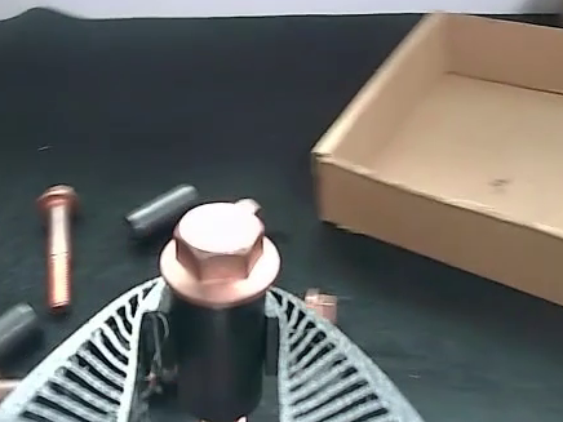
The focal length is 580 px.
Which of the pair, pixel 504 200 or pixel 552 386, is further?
pixel 504 200

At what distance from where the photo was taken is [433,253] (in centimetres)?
26.0

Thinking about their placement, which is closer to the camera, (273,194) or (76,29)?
(273,194)

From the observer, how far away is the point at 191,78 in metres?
0.406

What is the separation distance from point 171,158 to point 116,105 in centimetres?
8.1

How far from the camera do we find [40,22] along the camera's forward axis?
50.1 cm

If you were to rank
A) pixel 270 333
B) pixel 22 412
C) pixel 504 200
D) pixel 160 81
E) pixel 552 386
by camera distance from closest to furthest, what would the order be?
pixel 22 412 → pixel 270 333 → pixel 552 386 → pixel 504 200 → pixel 160 81

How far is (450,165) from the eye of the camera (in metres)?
0.305

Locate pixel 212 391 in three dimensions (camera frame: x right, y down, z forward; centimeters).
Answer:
(-1.4, 3.7, 12.0)

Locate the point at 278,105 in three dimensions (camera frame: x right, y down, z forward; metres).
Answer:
(-0.002, -0.067, 0.369)

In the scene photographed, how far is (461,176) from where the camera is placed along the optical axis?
11.73 inches

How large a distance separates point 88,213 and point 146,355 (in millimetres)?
218

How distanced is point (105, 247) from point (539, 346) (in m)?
0.196

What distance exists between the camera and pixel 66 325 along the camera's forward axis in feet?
0.826

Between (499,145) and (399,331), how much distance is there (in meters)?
0.127

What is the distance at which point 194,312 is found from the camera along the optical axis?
0.109 m

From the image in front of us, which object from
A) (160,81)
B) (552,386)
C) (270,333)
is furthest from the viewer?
(160,81)

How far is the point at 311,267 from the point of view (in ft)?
0.878

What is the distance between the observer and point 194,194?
29.0cm

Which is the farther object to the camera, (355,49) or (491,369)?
(355,49)

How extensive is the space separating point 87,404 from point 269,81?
12.69 inches

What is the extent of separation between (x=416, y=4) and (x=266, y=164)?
0.195 meters

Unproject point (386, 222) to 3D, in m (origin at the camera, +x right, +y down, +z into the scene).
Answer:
(0.046, 0.005, 0.262)
